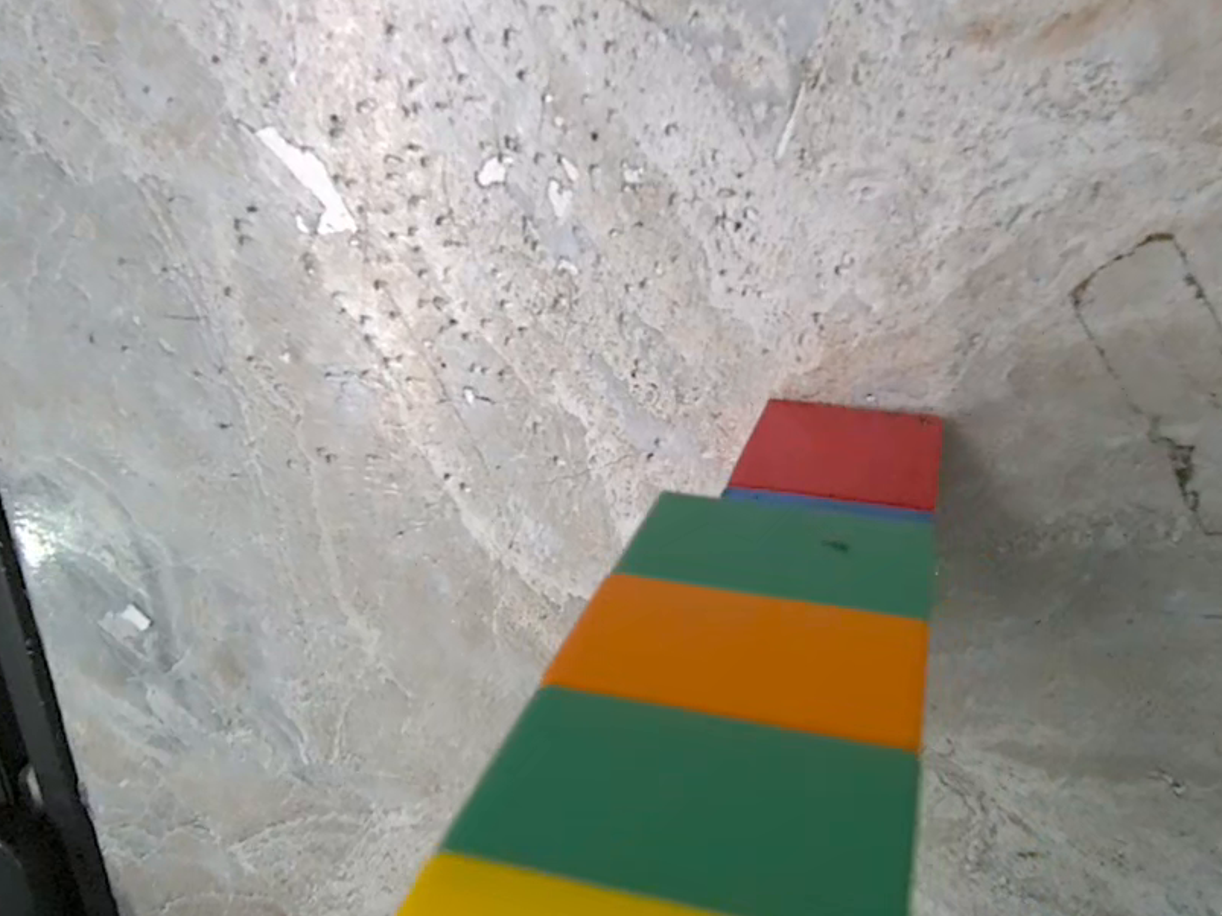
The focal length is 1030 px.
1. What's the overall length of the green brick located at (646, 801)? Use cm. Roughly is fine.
In real life, the green brick located at (646, 801) is about 3 centimetres long.
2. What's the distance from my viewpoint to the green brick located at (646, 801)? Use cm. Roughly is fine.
The green brick located at (646, 801) is at a depth of 8 centimetres.
